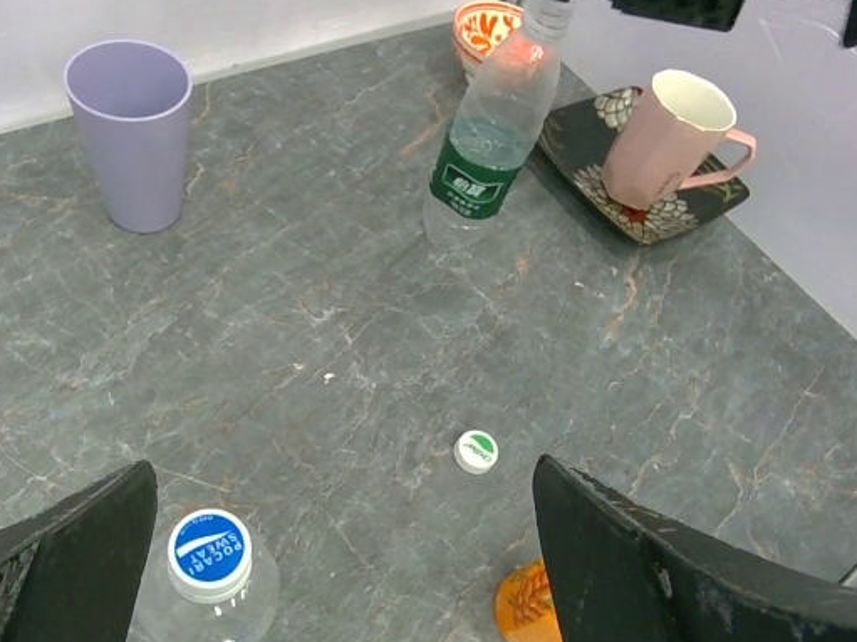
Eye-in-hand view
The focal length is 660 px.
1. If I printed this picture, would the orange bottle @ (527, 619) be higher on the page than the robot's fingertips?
No.
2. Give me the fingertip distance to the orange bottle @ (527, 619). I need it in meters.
0.307 meters.
